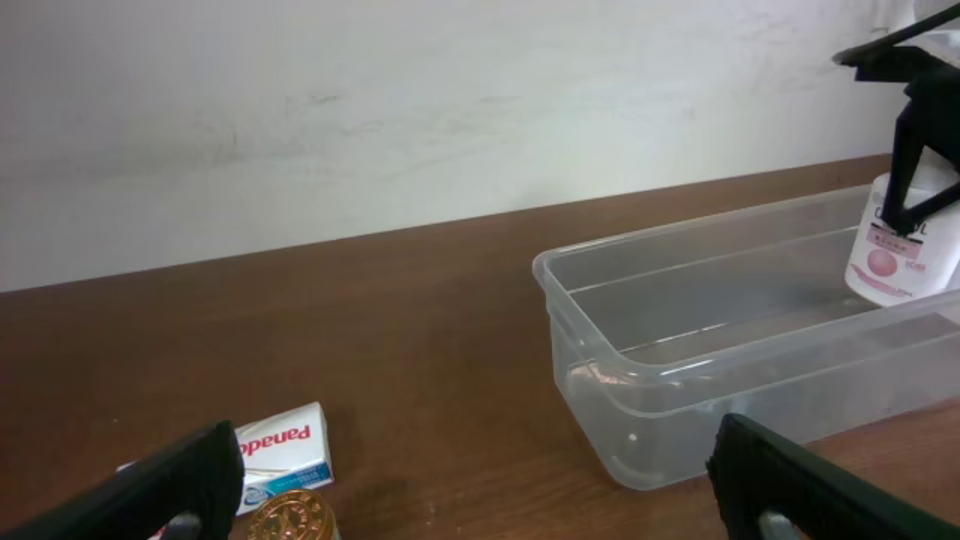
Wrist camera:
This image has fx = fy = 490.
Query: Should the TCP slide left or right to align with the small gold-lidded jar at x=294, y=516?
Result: left
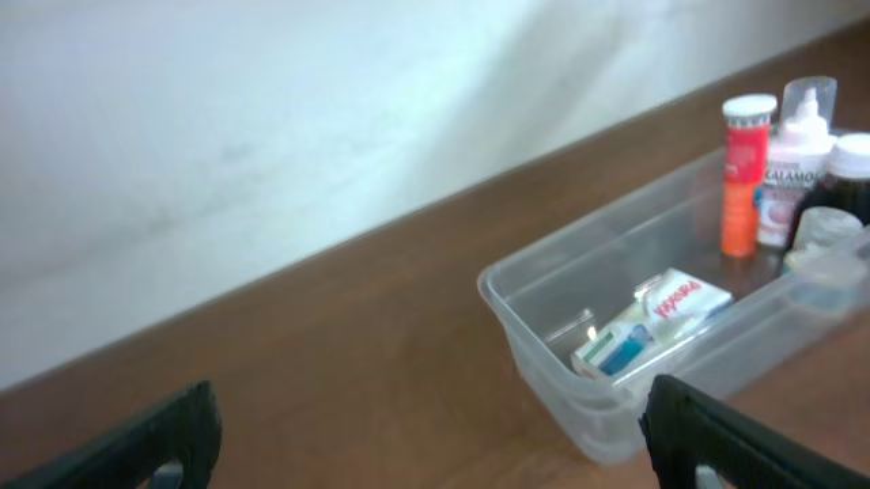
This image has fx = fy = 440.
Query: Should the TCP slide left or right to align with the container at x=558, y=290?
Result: right
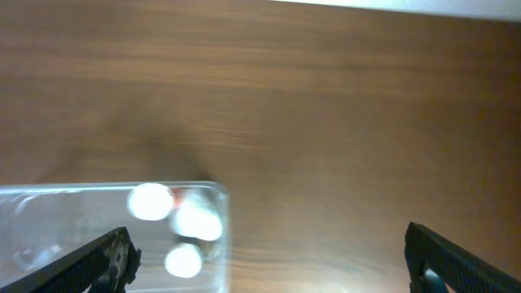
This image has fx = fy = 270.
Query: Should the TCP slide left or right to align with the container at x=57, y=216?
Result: left
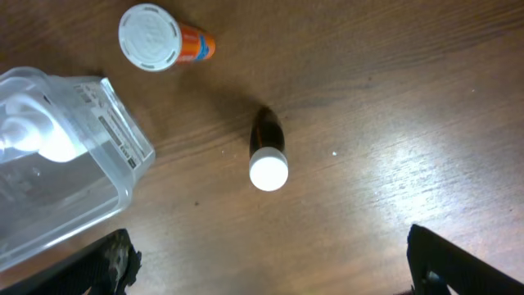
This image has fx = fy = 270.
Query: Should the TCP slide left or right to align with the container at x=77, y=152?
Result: left
